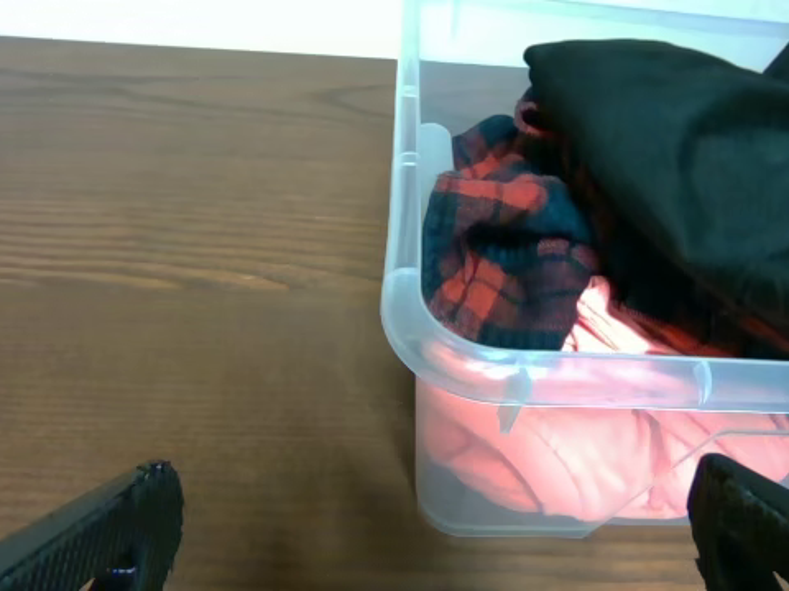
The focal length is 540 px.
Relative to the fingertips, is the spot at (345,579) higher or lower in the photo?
The spot at (345,579) is lower in the photo.
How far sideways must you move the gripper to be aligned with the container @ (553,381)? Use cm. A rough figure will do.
For the container @ (553,381): 3 centimetres right.
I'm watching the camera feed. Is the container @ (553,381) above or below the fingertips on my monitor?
The container @ (553,381) appears above the fingertips in the image.
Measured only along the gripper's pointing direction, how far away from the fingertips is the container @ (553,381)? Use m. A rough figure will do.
Roughly 0.03 metres.
